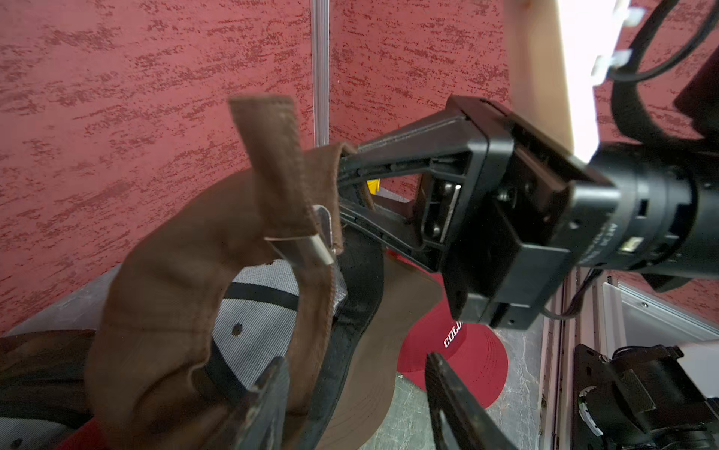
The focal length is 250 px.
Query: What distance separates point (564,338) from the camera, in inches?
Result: 17.7
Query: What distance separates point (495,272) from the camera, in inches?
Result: 4.1
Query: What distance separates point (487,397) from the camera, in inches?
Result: 14.3
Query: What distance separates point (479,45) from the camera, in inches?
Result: 18.9
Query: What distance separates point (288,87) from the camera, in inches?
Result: 25.1
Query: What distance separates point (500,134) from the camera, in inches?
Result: 4.2
